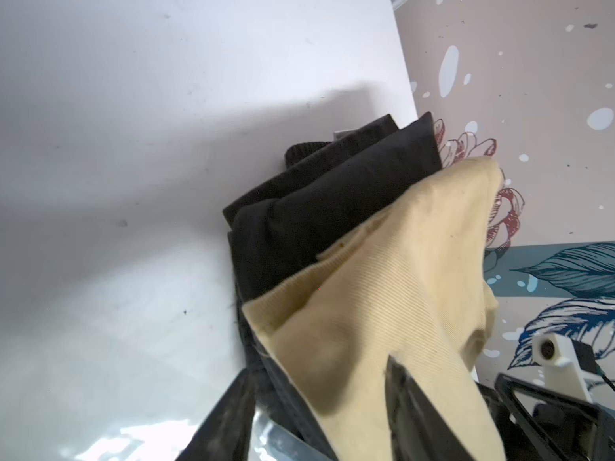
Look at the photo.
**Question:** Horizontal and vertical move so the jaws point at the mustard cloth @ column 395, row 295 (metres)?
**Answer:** right: 0.033, then up: 0.010

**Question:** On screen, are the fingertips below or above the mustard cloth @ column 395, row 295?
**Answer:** below

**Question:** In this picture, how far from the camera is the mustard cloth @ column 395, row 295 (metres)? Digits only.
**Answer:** 0.118

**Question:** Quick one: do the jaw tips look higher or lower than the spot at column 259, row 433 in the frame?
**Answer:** higher

